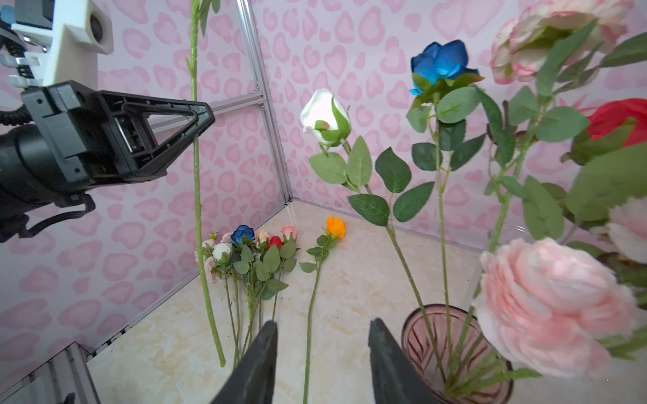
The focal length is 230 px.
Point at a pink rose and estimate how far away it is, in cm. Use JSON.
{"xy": [553, 300], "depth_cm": 12.0}
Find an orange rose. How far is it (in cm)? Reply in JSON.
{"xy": [335, 225], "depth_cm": 69.3}
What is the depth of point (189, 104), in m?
0.207
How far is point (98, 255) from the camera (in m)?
0.553
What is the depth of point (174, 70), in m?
0.599
